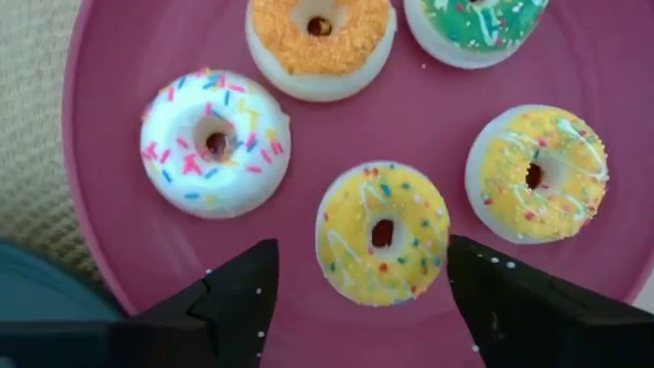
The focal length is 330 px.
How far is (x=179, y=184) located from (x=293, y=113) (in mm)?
47

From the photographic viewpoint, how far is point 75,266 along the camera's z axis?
0.399 ft

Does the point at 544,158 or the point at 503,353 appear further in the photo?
the point at 544,158

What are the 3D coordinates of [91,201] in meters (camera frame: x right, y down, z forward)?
(-0.075, 0.004, 0.104)

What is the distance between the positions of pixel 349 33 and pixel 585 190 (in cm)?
9.9

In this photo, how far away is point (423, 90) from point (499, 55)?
28 mm

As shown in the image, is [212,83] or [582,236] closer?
[212,83]

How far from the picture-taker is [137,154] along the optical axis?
113mm

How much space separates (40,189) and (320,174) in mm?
102

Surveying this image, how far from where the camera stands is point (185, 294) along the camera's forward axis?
0.222 feet

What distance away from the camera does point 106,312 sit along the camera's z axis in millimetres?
113

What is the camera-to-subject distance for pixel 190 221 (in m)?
0.121

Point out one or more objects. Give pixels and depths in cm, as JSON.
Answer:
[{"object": "pink plate", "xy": [112, 61], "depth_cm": 10.3}]

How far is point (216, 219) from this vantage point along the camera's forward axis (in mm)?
123

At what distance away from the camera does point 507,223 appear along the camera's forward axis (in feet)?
0.390

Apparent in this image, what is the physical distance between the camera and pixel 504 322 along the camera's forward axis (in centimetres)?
7.5

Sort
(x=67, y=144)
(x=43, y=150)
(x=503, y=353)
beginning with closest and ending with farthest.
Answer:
1. (x=503, y=353)
2. (x=67, y=144)
3. (x=43, y=150)

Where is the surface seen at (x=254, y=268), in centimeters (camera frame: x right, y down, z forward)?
(-1.9, 2.0, 8.2)
